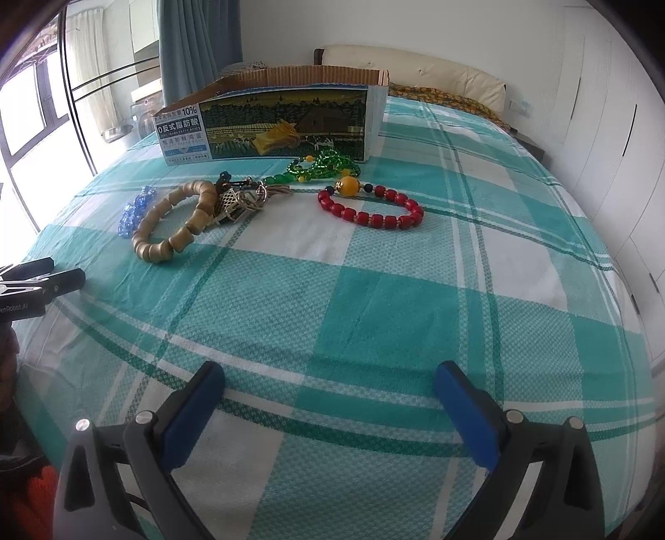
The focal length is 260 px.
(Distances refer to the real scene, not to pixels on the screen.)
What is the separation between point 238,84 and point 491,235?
0.46 meters

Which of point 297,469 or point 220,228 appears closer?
point 297,469

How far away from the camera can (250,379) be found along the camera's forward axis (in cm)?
10.9

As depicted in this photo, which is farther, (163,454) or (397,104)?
(397,104)

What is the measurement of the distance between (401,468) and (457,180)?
257 millimetres

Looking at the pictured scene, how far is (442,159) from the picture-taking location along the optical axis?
0.851 ft

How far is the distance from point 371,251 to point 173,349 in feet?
0.43

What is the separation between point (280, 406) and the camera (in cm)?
10.2

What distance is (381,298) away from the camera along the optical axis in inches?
5.39

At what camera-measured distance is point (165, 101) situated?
1.12 m

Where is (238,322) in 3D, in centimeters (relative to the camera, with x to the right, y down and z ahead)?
(-4.7, 1.8, 12.8)

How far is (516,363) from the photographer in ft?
0.35

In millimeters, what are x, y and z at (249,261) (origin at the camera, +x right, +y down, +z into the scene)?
(-49, -16, 155)

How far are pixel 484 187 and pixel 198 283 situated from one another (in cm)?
28.2

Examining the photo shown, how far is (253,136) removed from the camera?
23.3cm

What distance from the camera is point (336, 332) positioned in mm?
125

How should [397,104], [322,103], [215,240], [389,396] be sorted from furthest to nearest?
[397,104]
[322,103]
[215,240]
[389,396]
